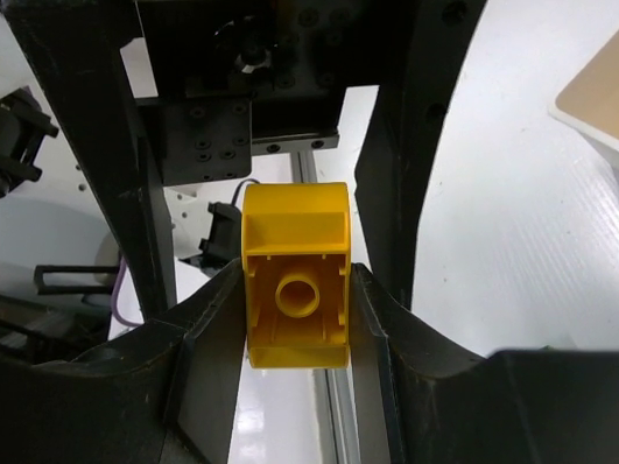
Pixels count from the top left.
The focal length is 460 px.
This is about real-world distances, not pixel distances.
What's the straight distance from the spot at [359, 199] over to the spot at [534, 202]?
Around 28.2 centimetres.
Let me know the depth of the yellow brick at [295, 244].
Close to 13.4 centimetres.
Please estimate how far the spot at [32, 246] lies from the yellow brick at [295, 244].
My estimate is 269.6 centimetres.
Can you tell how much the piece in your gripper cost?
No, the photo can't show that.
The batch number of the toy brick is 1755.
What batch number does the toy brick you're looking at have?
1755
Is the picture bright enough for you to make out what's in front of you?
Yes, it's brightly lit.
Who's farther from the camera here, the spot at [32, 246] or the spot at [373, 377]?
The spot at [32, 246] is further away.
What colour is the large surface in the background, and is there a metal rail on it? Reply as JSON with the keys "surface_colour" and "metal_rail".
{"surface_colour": "white", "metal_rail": true}
